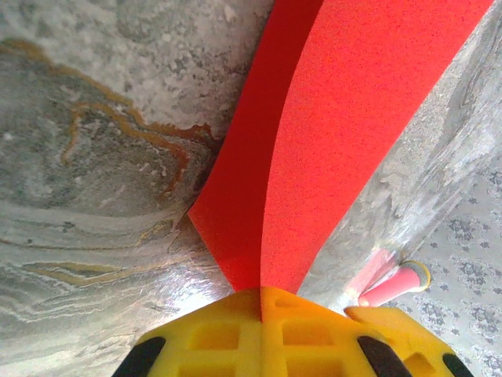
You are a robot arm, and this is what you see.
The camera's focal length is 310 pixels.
Give the straight-line distance between the red paper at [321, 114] and the tool tip.
1: 5.8 cm 2: 52.6 cm 3: 25.3 cm 4: 12.2 cm
1
